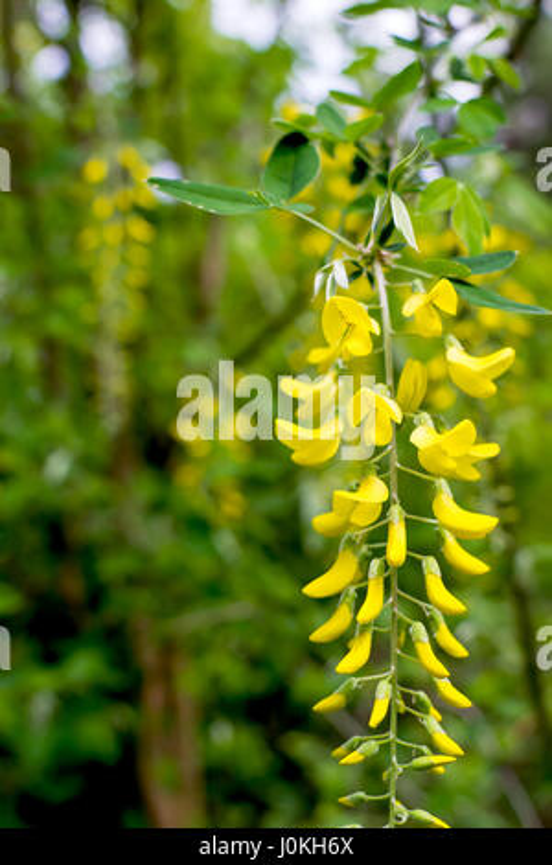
How far is the green leaflet at <212, 196> located from the yellow flower at <451, 449> in inches? Just the number.
Answer:
3.8
If I'm looking through this camera, how far away is the drooping flower chain at <381, 510> in inches? Just the number.
Answer:
12.1
What is the distance between the camera and the yellow flower at <451, 449> in inches? Just the number.
Answer:
11.7
Are the camera and the green leaflet at <212, 196> separated by more than 20 inches? Answer yes or no.
Answer:
no
